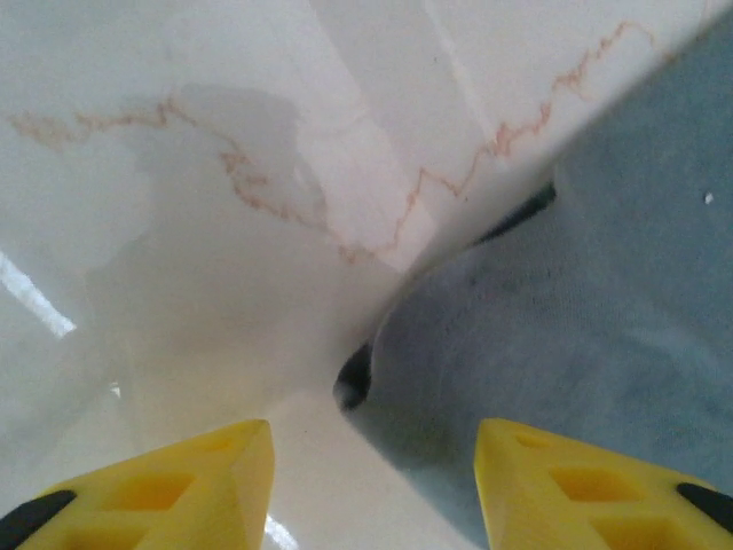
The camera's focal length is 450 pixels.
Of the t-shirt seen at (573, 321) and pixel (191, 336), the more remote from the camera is the t-shirt seen at (573, 321).
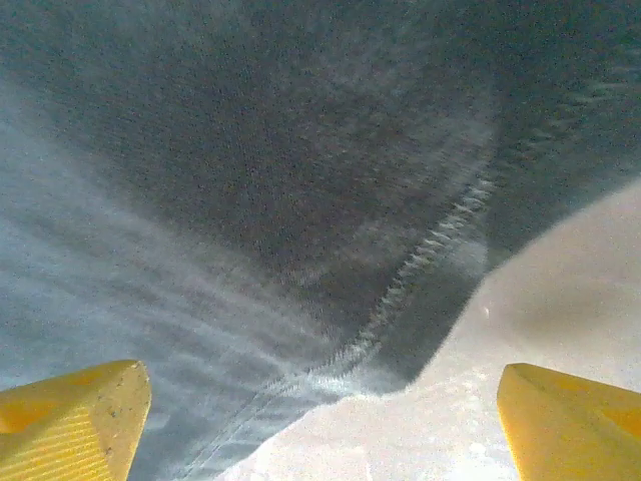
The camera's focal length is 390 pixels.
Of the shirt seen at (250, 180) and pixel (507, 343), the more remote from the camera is pixel (507, 343).
